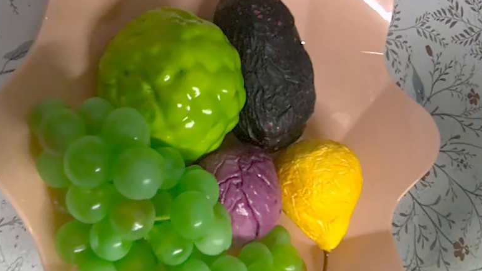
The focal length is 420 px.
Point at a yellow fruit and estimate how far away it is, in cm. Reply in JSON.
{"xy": [321, 186], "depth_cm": 23.2}
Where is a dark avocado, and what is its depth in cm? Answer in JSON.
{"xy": [269, 63], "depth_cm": 22.5}
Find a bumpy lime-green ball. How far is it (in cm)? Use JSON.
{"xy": [172, 75], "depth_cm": 18.6}
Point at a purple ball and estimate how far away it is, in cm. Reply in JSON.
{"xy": [243, 194], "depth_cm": 21.6}
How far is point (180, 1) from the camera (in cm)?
24.6
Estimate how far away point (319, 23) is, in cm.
27.1
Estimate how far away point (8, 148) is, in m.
0.170
